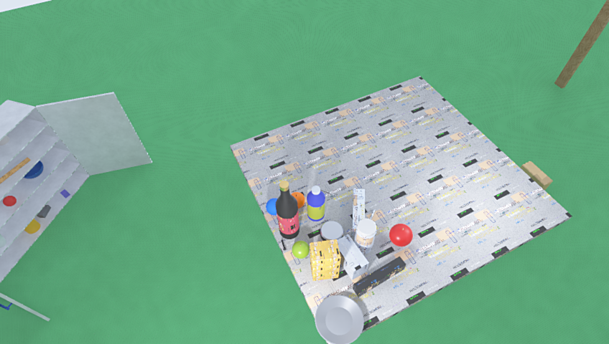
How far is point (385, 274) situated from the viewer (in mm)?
1258

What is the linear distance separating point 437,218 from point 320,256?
1.754ft

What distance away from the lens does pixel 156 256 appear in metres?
2.309

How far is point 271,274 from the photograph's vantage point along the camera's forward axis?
2220 mm

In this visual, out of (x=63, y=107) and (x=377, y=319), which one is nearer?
(x=377, y=319)

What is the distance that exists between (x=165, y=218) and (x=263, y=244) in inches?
27.03

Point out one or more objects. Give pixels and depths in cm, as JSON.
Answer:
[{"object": "jar", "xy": [365, 235], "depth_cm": 124.1}, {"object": "box", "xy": [358, 208], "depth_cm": 142.8}, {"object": "can", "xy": [331, 231], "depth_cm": 137.4}]

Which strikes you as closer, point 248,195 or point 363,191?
point 363,191

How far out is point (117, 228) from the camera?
243.6 centimetres

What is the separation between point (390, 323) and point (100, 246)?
181.5 cm

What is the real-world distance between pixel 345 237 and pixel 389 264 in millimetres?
173

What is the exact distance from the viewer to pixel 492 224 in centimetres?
141.2

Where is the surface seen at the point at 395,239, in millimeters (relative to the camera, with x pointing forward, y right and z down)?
(1324, 321, 239)

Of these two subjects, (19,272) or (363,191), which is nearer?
(363,191)

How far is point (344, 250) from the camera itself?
128.1 cm

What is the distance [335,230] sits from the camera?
1375 millimetres

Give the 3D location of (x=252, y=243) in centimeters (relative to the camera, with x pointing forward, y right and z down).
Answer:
(234.9, -32.6, 44.7)

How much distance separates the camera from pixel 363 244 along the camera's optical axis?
1289mm
